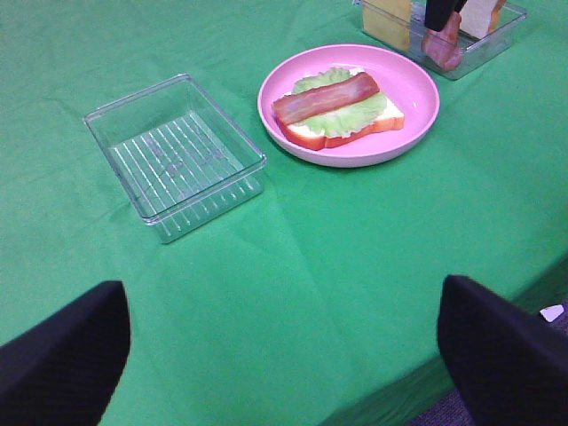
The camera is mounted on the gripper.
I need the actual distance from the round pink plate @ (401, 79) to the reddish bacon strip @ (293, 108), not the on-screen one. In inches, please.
About 6.0 in, straight-line.

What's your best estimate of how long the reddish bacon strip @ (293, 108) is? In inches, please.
close to 5.0 in

